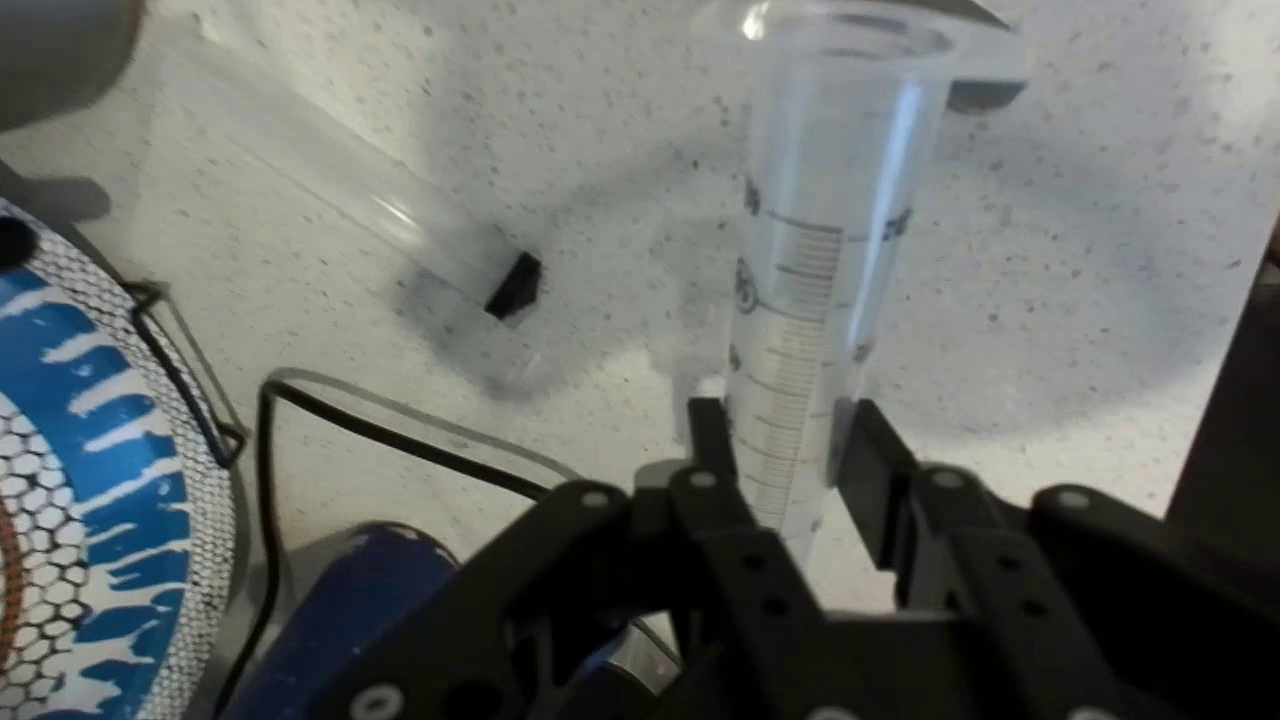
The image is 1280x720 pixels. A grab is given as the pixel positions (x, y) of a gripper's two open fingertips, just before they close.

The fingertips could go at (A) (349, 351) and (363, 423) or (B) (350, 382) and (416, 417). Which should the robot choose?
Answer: A

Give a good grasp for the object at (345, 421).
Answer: [[364, 365], [367, 416]]

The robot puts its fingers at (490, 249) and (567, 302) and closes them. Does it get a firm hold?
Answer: Yes

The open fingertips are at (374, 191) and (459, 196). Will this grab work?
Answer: No

